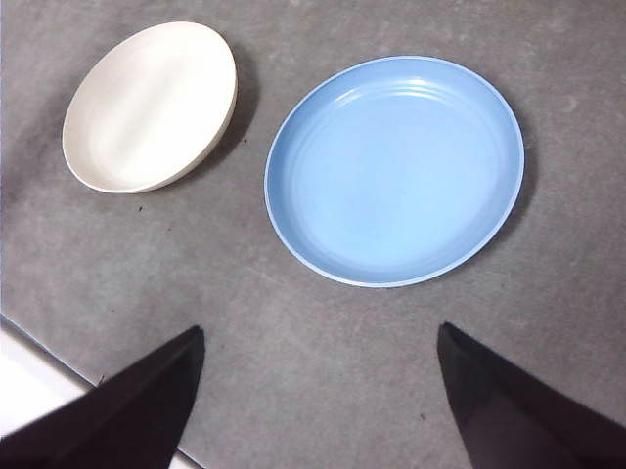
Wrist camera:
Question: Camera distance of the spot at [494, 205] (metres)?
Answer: Depth: 0.316 metres.

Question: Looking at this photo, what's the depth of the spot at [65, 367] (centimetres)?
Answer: The spot at [65, 367] sits about 39.3 centimetres away.

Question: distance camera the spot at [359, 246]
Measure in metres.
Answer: 0.346 metres or so.

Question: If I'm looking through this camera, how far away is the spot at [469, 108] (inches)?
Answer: The camera is 13.8 inches from the spot at [469, 108].

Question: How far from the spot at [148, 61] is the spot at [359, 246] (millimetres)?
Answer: 322 millimetres or so.

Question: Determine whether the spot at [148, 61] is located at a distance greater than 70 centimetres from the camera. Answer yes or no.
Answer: no

